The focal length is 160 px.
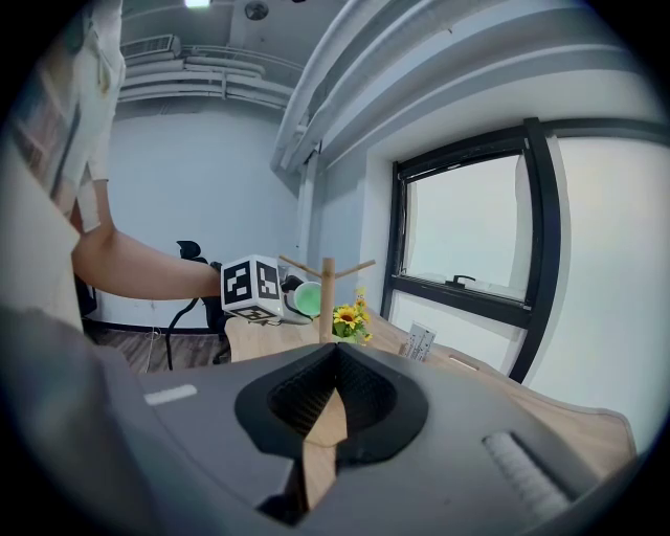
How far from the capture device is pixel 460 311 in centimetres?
72.3

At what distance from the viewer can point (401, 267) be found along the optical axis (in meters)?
1.101

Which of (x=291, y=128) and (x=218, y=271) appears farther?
(x=291, y=128)

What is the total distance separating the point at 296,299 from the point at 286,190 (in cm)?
189.5

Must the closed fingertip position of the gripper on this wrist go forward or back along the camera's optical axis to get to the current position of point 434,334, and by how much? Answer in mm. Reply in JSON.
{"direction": "forward", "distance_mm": 295}

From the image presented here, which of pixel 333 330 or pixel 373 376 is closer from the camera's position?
pixel 373 376

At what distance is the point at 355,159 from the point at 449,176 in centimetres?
67.9

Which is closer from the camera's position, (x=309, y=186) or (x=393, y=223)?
(x=393, y=223)

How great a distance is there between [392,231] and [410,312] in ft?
1.934

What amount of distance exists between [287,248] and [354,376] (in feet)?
6.438

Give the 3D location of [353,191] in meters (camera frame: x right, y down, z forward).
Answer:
(0.121, -0.556, 1.108)

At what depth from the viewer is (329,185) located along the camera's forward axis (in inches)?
59.38

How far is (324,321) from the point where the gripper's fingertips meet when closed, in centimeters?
14.6

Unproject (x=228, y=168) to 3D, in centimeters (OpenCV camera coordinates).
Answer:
(-124.6, -112.6, 144.0)

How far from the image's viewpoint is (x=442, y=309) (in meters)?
0.822

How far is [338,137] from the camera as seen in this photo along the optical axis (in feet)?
3.666

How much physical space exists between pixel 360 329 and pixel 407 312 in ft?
2.334

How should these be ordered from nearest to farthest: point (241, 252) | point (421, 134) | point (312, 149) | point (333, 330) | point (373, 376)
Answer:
point (373, 376)
point (333, 330)
point (421, 134)
point (312, 149)
point (241, 252)

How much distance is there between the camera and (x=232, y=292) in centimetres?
18.8

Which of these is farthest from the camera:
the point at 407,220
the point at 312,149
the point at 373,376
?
the point at 312,149

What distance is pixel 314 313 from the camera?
31.9cm

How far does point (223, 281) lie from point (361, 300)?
410 mm

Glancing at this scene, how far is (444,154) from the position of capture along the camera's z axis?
0.731 metres

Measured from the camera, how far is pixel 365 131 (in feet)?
3.170

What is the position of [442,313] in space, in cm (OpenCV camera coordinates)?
(62.6, 28.4, 82.0)

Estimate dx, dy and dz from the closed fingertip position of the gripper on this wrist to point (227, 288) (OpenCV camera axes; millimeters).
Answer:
(-144, -22, 85)

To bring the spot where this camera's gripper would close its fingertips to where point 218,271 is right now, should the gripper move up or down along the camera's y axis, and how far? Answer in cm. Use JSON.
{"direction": "up", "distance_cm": 4.3}
